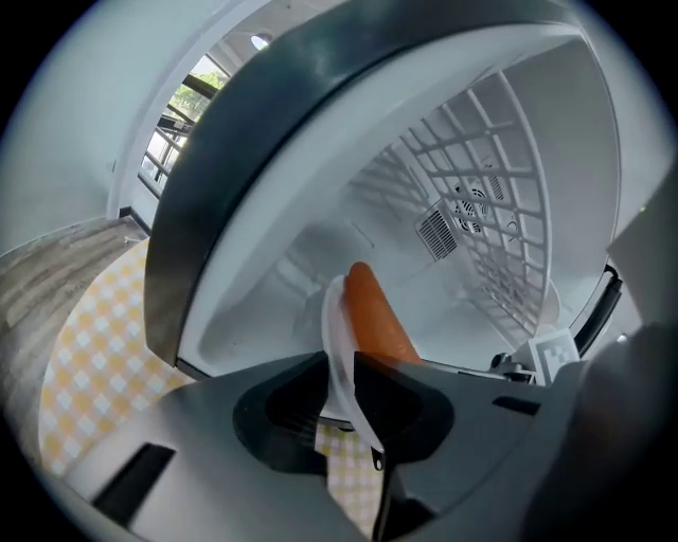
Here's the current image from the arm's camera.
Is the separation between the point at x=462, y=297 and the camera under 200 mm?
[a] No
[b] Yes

a

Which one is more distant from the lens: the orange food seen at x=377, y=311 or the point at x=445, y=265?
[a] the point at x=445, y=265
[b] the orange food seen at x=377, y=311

a

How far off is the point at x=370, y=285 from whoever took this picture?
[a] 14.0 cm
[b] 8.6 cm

a

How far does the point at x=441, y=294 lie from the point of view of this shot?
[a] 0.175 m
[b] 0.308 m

b

